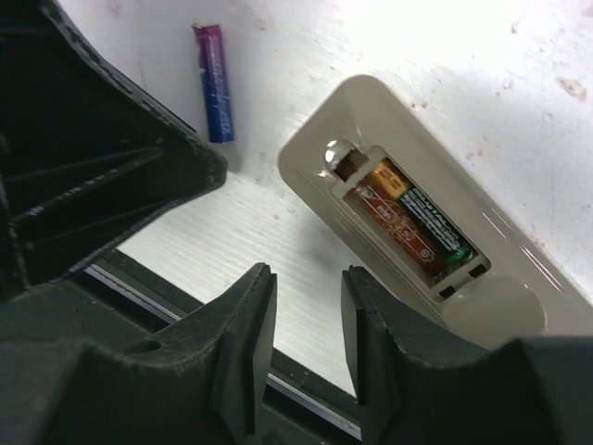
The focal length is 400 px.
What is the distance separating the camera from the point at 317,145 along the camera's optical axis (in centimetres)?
13.8

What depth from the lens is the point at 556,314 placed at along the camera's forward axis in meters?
0.129

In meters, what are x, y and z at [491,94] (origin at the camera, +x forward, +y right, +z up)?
(0.133, 0.066, 0.044)

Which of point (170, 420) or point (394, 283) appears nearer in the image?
point (170, 420)

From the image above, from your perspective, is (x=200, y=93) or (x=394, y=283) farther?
(x=200, y=93)

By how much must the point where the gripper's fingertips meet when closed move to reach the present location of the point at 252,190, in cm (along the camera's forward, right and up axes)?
(2.4, -2.3, 3.2)

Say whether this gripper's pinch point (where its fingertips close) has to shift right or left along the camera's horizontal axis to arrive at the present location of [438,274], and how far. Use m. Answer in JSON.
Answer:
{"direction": "right", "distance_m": 0.046}

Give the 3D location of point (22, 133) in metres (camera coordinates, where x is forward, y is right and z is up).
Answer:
(0.090, -0.060, 0.020)

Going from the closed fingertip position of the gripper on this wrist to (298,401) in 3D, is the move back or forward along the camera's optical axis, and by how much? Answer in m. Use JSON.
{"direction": "forward", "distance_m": 0.062}

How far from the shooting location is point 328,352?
18.8cm

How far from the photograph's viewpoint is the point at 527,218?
0.464 ft

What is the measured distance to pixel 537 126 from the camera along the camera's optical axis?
0.131 m

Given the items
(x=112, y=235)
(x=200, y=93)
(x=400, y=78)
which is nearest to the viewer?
(x=112, y=235)

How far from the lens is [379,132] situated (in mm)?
128

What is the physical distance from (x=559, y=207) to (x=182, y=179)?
13.1 centimetres

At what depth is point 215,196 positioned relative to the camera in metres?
0.180

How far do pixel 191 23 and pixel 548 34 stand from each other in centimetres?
12.7

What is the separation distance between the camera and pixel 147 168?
122 mm

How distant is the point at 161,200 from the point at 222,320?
0.188 ft

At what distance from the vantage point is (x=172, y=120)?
0.397 ft

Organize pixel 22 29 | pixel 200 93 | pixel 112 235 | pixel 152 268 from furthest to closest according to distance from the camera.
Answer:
1. pixel 152 268
2. pixel 200 93
3. pixel 112 235
4. pixel 22 29

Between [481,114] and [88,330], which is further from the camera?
[88,330]

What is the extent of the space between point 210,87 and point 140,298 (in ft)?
0.409

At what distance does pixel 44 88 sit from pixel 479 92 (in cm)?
12.6

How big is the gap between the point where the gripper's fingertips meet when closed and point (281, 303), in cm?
4.4

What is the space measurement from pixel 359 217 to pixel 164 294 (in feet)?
0.402

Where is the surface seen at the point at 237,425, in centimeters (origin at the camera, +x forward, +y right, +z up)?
(9.3, -1.3, -4.6)
